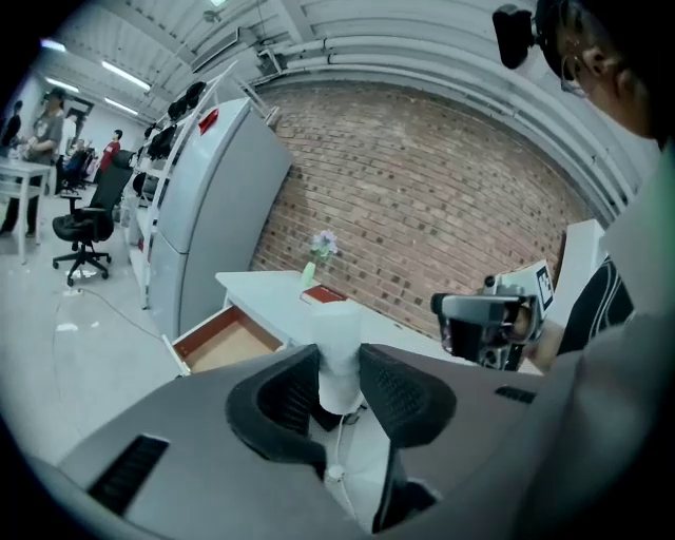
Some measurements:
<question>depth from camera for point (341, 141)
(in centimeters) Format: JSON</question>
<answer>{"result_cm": 105.5}</answer>
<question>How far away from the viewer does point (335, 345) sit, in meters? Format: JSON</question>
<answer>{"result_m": 0.097}</answer>
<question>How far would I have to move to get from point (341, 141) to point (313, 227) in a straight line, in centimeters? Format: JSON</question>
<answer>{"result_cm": 72.5}</answer>
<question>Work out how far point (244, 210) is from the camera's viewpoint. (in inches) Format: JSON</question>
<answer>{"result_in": 36.5}</answer>
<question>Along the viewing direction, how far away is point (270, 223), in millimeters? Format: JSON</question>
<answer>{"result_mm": 1218}</answer>
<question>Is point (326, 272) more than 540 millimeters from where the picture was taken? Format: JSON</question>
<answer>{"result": true}</answer>
